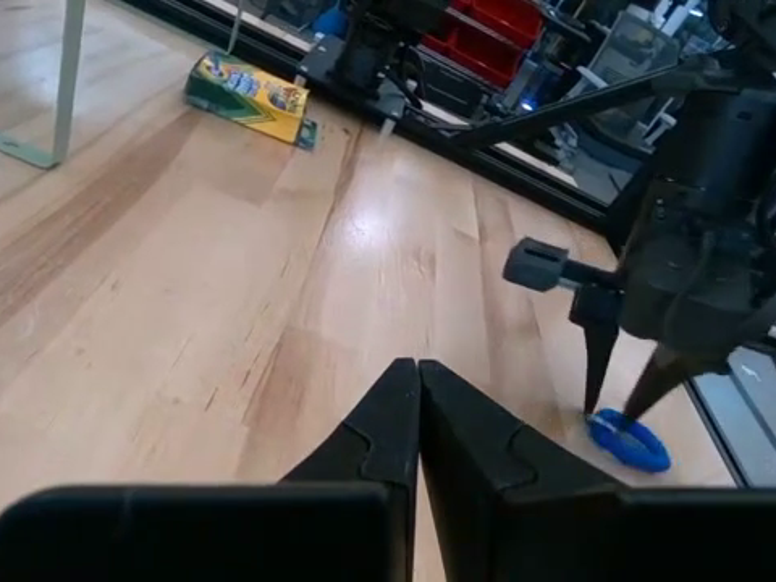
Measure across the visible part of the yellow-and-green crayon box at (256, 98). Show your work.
Physical size: about 9.7 cm
Edge pixels: (192, 73), (303, 117)
Apparent size = sqrt((303 - 192)^2 + (117 - 73)^2) = 119 px
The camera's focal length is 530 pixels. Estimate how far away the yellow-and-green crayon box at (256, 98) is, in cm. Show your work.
Depth = focal length * physical size / apparent size = 530 * 9.7 / 119 = 43.2 cm
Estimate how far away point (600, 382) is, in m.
0.335
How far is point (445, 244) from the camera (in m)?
0.449
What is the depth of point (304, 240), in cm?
36.2
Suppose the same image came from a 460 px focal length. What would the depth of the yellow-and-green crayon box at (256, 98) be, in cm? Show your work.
Depth = focal length * physical size / apparent size = 460 * 9.7 / 119 = 37.5 cm
